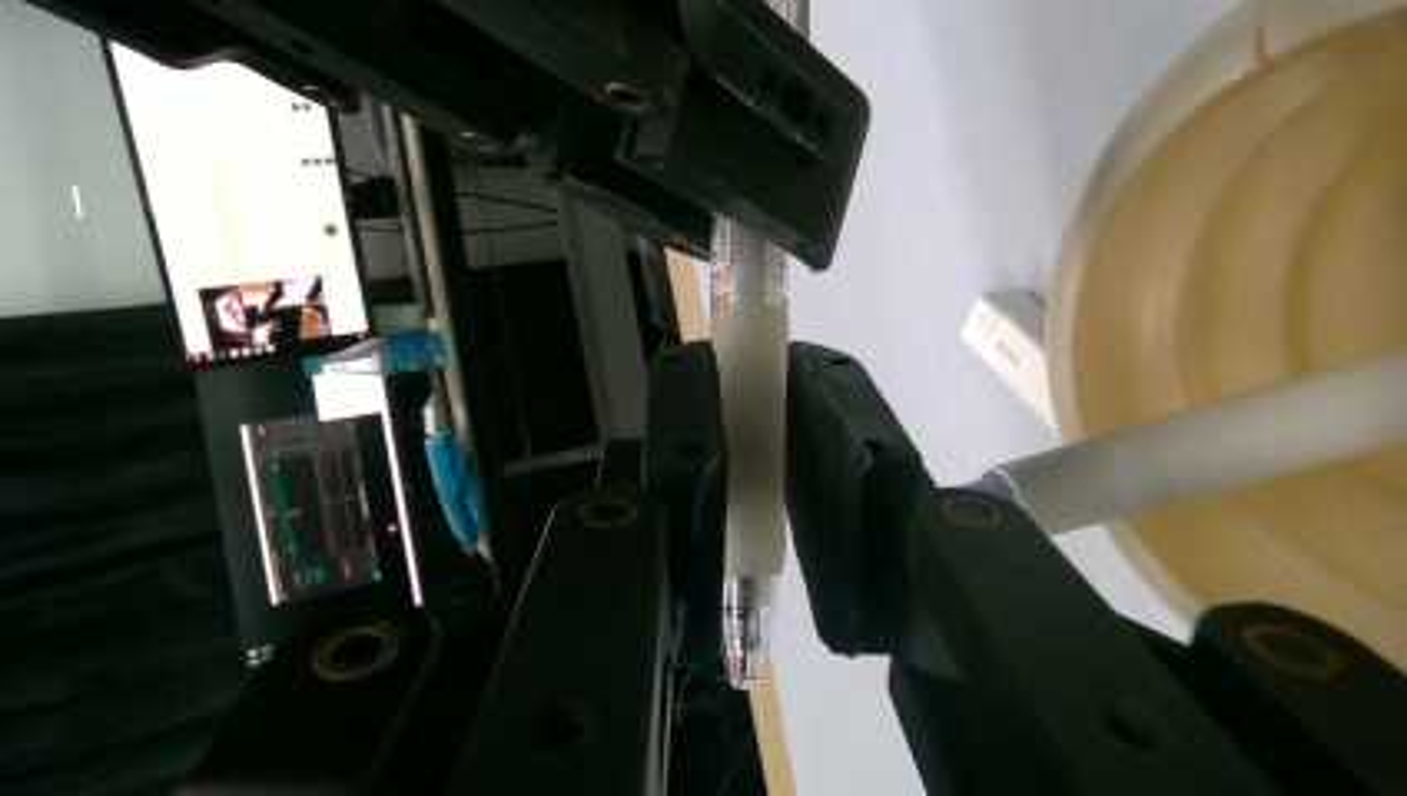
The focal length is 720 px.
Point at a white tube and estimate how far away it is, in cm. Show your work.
Pixel: (1322, 419)
Edge pixels: (1198, 408), (1220, 488)
Apparent size = sqrt((1220 - 1198)^2 + (488 - 408)^2) = 83 px
Real size: about 1.2 cm
Depth = focal length * real size / apparent size = 720 * 1.2 / 83 = 10.4 cm
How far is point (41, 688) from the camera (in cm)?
147.8
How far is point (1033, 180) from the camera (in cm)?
23.4
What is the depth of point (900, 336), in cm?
30.7
